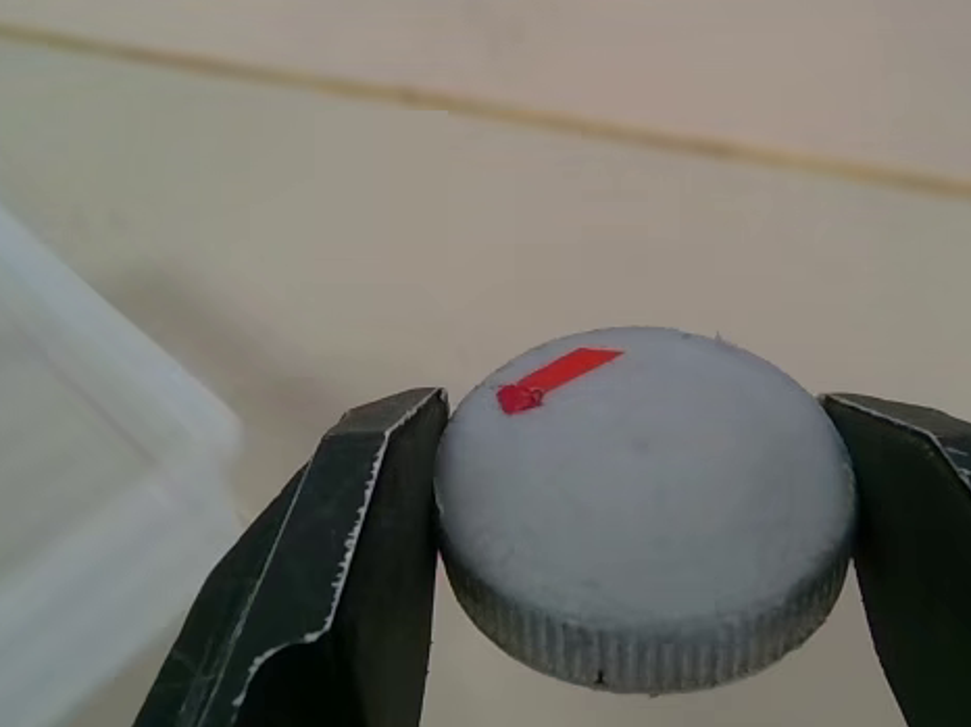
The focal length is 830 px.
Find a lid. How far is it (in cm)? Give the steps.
Location: (642, 503)
Endpoints: (438, 511), (855, 511)
Size in the image = 855 - 438 = 417 px
Actual size ≈ 4.3 cm
Depth = focal length · actual size / size in the image = 830 · 4.3 / 417 = 8.6 cm
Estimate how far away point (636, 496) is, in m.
0.08
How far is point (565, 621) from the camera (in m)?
0.07
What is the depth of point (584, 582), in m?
0.08
